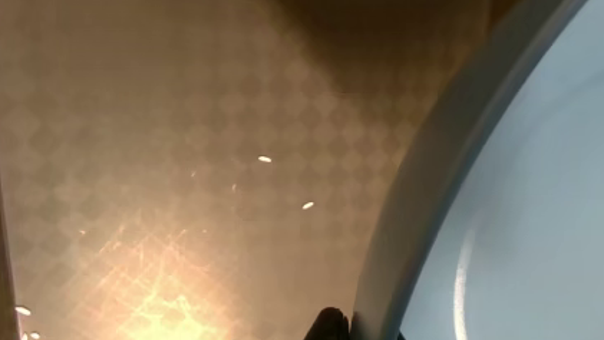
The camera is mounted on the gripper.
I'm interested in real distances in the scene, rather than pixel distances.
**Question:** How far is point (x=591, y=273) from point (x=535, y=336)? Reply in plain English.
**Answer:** Close to 2.3 cm.

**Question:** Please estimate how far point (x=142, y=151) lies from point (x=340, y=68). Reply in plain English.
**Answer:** It's about 11.6 cm.

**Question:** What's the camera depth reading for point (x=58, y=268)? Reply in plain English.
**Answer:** Depth: 25.0 cm.

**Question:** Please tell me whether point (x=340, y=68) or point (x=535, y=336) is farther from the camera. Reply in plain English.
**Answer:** That would be point (x=340, y=68).

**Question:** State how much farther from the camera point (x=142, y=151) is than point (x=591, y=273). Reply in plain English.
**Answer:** That's about 13.2 cm.

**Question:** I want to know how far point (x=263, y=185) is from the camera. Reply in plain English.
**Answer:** I'd estimate 27.1 cm.

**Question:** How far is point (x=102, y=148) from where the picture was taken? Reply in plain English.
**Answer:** Close to 24.2 cm.

